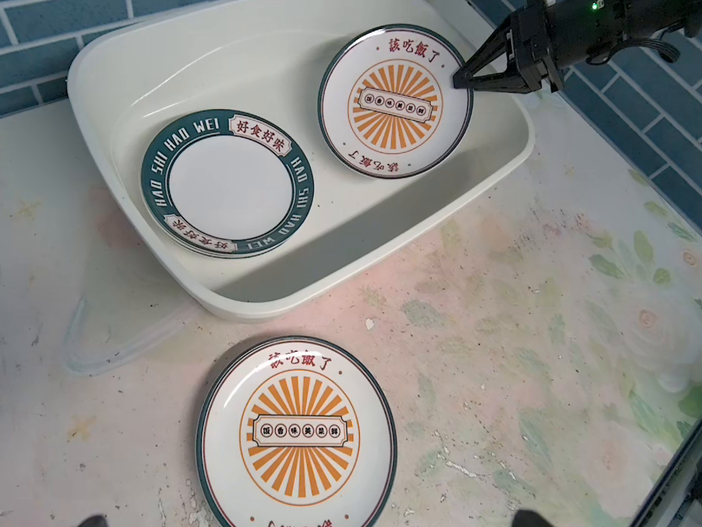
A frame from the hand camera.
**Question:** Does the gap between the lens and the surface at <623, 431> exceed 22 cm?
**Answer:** yes

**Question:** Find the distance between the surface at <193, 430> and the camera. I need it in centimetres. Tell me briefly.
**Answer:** Looks like 34.1 cm.

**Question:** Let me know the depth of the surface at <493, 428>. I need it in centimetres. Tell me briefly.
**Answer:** Estimated at 42.6 cm.

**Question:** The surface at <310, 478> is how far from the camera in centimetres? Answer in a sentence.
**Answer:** It's 35.1 cm away.

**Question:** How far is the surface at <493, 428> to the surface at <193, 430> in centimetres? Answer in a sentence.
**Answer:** The distance is about 29.7 cm.

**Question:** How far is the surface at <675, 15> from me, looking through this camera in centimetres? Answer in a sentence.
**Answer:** I'd say 37.7 cm.

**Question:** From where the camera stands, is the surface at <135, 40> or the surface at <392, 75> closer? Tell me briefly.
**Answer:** Should be the surface at <135, 40>.

